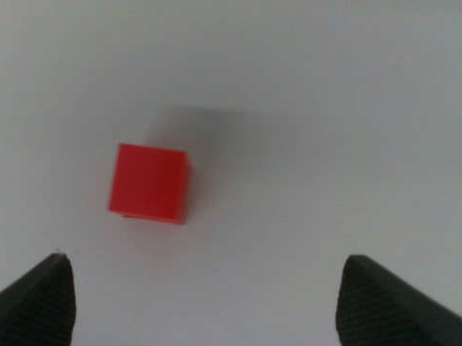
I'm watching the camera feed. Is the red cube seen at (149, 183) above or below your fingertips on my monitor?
Above.
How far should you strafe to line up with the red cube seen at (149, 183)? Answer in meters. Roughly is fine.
0.03 meters to the left.
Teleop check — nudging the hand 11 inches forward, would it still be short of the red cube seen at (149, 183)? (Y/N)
N.
